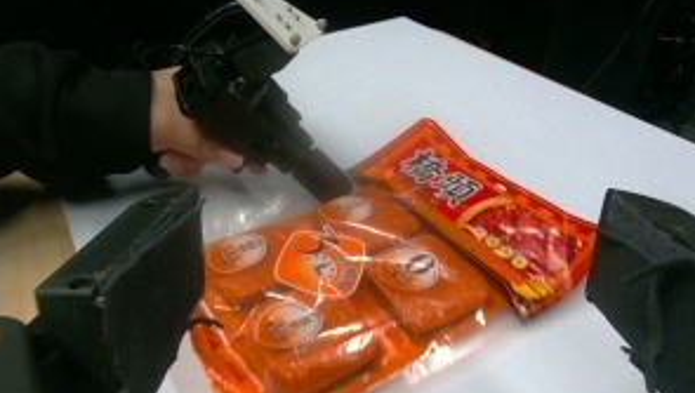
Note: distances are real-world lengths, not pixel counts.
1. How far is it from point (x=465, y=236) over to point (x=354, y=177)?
~103mm
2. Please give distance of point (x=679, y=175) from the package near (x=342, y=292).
That's roughly 315mm.
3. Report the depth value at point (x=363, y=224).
342mm or so.
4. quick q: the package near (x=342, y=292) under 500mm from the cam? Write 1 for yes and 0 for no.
1
